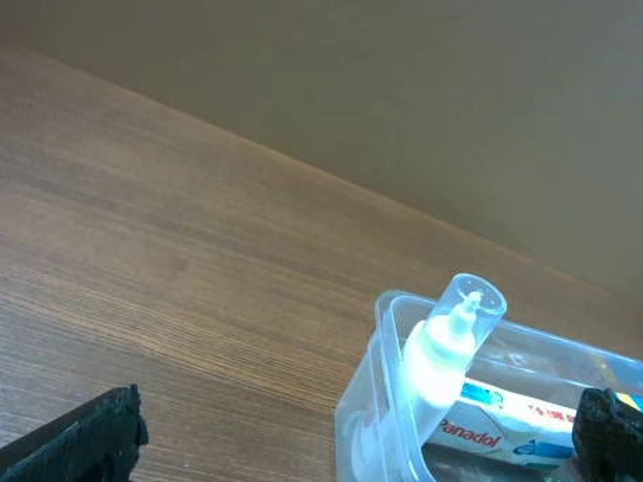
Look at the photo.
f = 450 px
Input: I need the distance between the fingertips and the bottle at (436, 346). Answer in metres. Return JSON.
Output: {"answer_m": 0.134}
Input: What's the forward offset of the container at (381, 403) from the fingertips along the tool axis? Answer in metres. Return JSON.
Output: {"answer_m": 0.099}
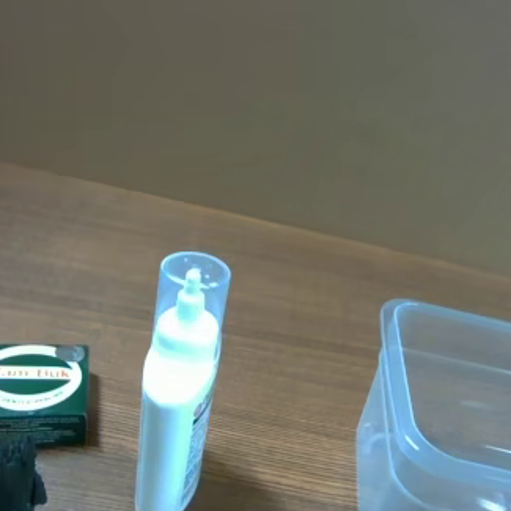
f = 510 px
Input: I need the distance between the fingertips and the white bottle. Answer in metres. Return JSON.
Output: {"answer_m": 0.122}
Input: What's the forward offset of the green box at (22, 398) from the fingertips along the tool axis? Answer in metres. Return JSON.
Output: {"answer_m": 0.150}
